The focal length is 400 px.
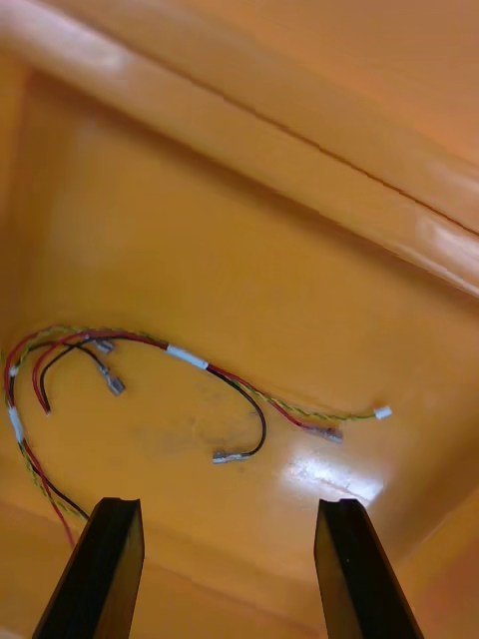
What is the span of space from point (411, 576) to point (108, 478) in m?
0.202

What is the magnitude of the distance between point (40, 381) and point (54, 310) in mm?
47

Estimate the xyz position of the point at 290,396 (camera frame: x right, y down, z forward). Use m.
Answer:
(0.032, 0.042, 0.214)

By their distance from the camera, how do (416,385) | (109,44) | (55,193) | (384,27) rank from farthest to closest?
(416,385) → (55,193) → (384,27) → (109,44)

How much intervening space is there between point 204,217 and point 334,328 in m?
0.084

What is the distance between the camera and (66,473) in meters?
0.252

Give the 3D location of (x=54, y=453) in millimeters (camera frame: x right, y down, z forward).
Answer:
(-111, 85, 246)

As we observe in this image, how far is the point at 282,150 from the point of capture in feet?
0.356

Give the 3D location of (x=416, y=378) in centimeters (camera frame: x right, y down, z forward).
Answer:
(9.6, 3.1, 20.3)

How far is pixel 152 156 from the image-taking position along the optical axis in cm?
17.3

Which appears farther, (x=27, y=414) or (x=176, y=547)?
(x=176, y=547)

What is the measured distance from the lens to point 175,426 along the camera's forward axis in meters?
0.228

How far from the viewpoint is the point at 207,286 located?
19.3cm

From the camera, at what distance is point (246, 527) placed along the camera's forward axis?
0.840ft

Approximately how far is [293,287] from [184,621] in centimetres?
24.0

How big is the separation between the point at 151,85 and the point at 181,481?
216 millimetres

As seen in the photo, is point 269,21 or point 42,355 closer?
point 269,21

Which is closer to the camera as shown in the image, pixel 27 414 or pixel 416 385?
pixel 416 385

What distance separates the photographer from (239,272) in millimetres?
189

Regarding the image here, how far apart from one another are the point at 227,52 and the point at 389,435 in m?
0.199

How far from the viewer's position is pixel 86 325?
0.208 m

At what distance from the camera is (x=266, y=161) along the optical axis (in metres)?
0.110

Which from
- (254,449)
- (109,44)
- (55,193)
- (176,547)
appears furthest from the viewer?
(176,547)
